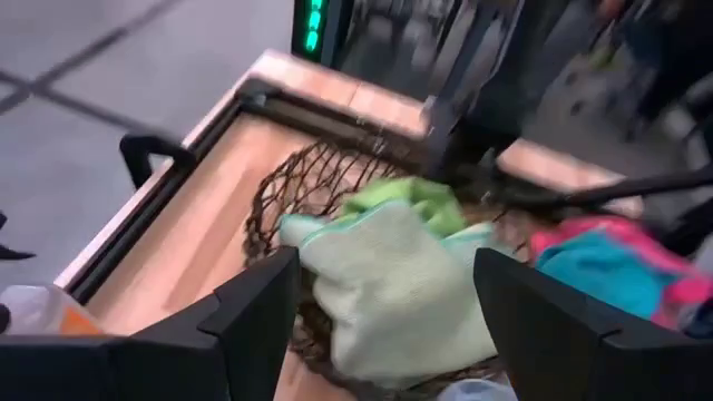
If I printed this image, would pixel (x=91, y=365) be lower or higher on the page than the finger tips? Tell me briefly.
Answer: In the image, pixel (x=91, y=365) appears lower than the finger tips.
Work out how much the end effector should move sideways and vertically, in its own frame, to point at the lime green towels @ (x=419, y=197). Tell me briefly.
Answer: You'd move 5.8 cm right and 8.0 cm down.
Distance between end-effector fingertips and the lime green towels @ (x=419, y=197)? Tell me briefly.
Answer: About 31.3 cm.
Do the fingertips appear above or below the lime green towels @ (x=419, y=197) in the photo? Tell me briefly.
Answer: The fingertips appear below the lime green towels @ (x=419, y=197) in the photo.
